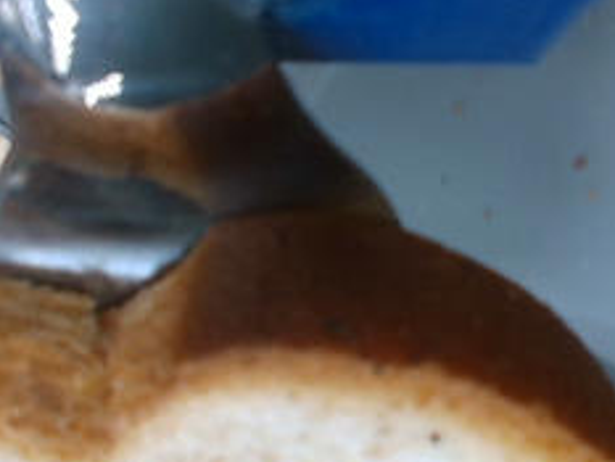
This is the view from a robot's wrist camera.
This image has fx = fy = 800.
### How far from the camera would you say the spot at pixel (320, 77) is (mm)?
Around 173 millimetres.

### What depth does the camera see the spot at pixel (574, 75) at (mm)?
Around 174 millimetres.

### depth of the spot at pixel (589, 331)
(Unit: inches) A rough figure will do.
Around 8 inches.

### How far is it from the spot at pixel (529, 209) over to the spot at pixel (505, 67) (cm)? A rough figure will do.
Around 4 centimetres.

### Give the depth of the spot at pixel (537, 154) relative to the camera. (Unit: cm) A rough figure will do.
Around 18 centimetres.

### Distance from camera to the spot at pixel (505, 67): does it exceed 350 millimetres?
Nope.

